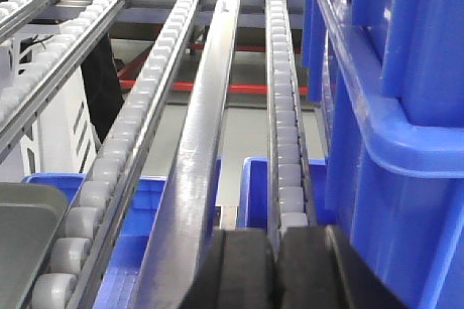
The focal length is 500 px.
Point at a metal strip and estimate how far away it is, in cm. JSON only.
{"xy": [180, 237], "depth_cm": 33.9}
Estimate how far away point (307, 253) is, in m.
0.097
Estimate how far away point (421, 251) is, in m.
0.245
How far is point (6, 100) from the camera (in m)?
0.580
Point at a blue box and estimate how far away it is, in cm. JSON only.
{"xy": [459, 177], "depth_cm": 20.3}
